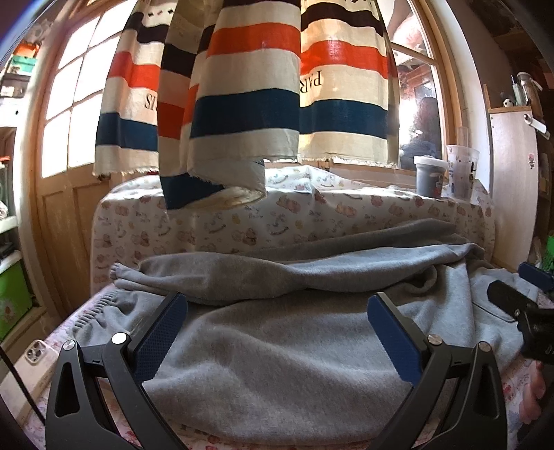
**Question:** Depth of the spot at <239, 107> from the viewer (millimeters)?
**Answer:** 270 mm

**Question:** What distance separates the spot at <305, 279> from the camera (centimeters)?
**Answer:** 27.0 cm

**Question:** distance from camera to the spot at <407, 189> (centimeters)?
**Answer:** 51.9 cm

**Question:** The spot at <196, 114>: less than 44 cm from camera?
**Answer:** Yes

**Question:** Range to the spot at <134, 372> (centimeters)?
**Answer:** 5.1 cm

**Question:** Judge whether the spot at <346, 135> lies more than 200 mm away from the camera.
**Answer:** Yes

